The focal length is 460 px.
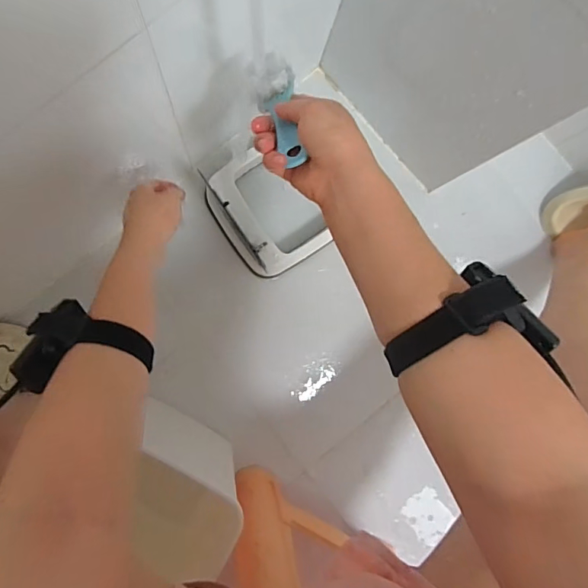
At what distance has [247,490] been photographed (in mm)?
704

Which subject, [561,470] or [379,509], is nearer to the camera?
[561,470]

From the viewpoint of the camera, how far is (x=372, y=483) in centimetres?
77.3

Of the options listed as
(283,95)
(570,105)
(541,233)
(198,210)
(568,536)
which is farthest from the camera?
(541,233)

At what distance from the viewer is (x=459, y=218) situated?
837 mm

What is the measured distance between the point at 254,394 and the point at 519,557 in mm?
577

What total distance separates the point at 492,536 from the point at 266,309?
548 millimetres

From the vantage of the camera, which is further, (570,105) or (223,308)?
(223,308)

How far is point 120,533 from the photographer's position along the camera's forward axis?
26.4 centimetres

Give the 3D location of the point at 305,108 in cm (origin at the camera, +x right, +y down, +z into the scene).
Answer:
(0.8, -14.5, 35.2)

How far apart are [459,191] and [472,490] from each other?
0.65 metres

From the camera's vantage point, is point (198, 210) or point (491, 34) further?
point (198, 210)

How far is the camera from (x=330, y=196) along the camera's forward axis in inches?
13.31

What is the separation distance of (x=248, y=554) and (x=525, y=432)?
17.28 inches

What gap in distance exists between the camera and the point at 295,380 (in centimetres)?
79.0

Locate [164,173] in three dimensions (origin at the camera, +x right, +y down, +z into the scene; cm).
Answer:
(-19.7, -18.3, 66.7)

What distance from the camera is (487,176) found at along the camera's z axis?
796mm

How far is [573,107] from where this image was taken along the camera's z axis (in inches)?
18.67

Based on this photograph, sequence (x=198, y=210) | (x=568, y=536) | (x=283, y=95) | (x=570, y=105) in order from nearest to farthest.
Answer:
(x=568, y=536) → (x=283, y=95) → (x=570, y=105) → (x=198, y=210)

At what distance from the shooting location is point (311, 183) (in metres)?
0.35

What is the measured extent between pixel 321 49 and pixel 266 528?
714 millimetres

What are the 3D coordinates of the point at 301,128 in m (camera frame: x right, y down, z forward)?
(0.005, -0.129, 0.350)

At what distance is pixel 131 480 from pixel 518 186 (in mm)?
766
